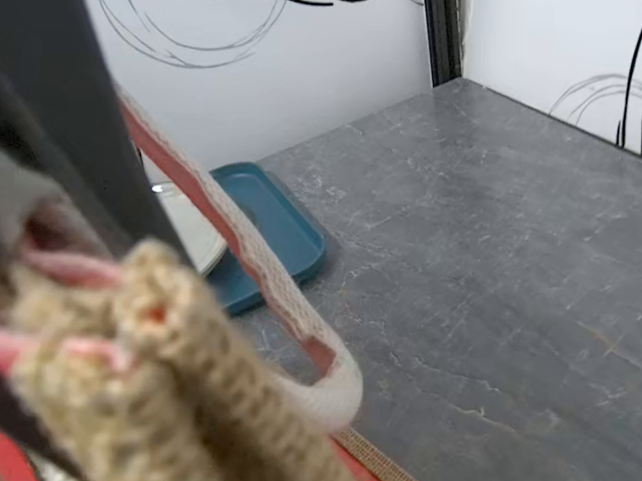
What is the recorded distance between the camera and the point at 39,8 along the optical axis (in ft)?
0.229

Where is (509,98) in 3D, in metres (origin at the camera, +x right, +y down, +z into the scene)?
(0.214, -0.145, 0.639)

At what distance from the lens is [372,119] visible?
67.3 cm

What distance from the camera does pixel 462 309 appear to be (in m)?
0.389

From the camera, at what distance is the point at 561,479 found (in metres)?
0.270

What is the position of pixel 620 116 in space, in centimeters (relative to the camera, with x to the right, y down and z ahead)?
(29.4, -11.2, 54.5)

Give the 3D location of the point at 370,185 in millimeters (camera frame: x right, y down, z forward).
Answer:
(50, -47, 556)

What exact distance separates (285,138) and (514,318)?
1.410ft

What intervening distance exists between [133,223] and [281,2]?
2.110 feet

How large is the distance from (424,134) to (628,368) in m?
0.352

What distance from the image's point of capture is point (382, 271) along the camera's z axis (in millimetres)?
443

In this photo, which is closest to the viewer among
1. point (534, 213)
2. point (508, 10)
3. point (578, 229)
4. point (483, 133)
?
point (578, 229)

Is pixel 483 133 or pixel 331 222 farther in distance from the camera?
pixel 483 133

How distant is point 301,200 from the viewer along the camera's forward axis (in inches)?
22.15

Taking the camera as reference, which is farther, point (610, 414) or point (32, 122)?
point (610, 414)

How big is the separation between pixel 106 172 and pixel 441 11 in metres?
0.723

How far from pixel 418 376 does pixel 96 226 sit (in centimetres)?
30.1

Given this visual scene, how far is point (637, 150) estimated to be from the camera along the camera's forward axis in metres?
0.532

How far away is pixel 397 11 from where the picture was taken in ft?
2.379

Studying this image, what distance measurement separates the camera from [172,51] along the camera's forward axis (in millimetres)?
650

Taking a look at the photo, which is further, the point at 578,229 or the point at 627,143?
the point at 627,143

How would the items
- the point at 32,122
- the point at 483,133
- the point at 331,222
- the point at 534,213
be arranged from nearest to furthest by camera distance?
the point at 32,122, the point at 534,213, the point at 331,222, the point at 483,133
